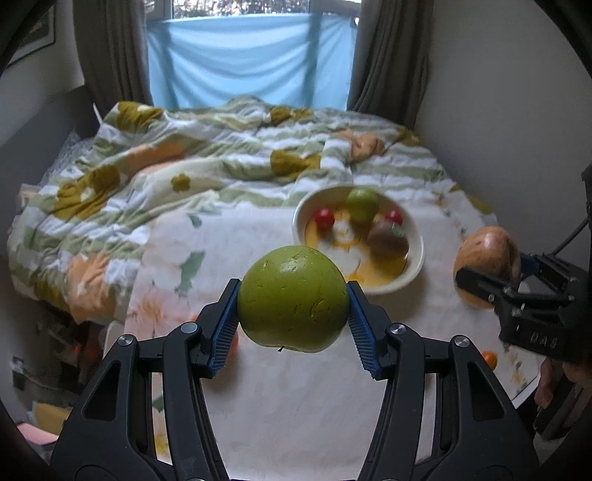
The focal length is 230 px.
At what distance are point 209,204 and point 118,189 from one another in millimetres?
422

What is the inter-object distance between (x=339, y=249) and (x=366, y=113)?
129.6cm

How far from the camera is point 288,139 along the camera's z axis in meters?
0.911

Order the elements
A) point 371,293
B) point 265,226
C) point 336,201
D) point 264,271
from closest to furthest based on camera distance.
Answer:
point 264,271 < point 371,293 < point 265,226 < point 336,201

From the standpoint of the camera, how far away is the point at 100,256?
0.484 meters

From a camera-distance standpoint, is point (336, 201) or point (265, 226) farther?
point (336, 201)

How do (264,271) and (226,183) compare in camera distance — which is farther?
(226,183)

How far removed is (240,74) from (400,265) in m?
1.410

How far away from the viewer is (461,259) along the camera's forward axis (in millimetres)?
146

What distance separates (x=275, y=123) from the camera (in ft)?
3.312

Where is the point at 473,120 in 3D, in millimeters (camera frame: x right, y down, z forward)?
(833, -496, 734)

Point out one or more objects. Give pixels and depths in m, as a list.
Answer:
- green apple (292, 298): 0.084 m
- white bowl (416, 266): 0.275 m

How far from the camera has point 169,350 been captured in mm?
58

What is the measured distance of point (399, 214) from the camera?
1.108ft

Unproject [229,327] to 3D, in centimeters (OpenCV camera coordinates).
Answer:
(-2.8, 4.2, 8.6)

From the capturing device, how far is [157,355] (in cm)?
6.1

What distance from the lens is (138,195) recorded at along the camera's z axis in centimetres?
60.0

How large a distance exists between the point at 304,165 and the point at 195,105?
1.063 meters
